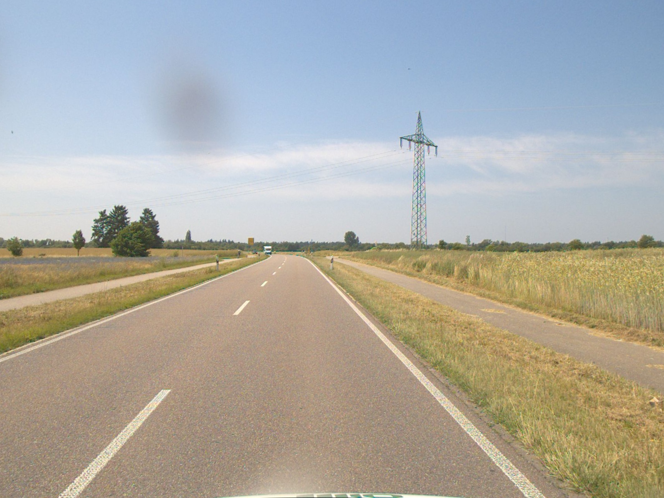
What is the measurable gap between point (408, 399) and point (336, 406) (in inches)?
33.6

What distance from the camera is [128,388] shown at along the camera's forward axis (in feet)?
24.0

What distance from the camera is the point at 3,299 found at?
2405 centimetres

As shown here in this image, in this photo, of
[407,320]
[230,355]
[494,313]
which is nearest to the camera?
[230,355]

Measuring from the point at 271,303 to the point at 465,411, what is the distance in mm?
12552

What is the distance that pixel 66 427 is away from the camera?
579 cm

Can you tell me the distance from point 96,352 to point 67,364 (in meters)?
1.14

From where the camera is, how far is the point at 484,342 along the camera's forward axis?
11.5 meters

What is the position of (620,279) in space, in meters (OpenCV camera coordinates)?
(7.71, 0.79, 18.14)

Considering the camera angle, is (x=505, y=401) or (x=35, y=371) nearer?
(x=505, y=401)

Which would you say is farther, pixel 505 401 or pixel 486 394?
pixel 486 394

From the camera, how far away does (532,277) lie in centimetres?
2442

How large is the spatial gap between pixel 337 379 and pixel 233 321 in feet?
21.8

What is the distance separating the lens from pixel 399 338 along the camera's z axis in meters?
11.7

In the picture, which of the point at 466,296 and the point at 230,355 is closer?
the point at 230,355

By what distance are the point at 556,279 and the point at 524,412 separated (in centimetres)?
1637

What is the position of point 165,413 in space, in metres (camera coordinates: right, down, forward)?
(-1.54, 1.46, 6.18)

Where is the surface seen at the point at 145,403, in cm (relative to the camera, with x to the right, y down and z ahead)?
(-184, 146, 660)

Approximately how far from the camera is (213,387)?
7.44m

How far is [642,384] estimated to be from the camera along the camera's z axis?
895cm

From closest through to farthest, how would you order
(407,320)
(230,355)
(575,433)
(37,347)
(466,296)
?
(575,433) → (230,355) → (37,347) → (407,320) → (466,296)

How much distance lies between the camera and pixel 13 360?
9439 millimetres

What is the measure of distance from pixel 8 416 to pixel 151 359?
3.25m
